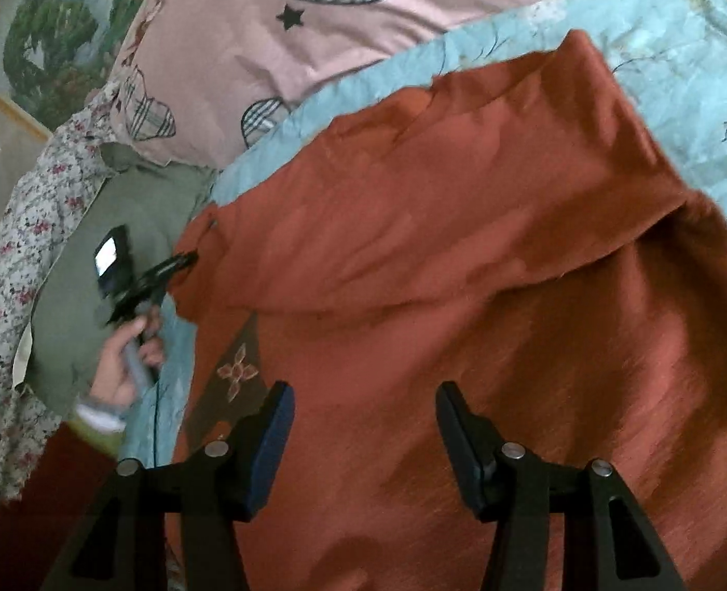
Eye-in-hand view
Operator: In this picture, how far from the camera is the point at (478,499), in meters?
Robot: 0.06 meters
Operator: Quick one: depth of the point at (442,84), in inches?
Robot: 10 inches
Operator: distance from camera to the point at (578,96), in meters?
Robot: 0.15 meters
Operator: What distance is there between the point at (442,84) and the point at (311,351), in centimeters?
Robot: 29 centimeters
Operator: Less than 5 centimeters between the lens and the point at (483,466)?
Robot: nope
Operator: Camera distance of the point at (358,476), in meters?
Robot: 0.17 meters
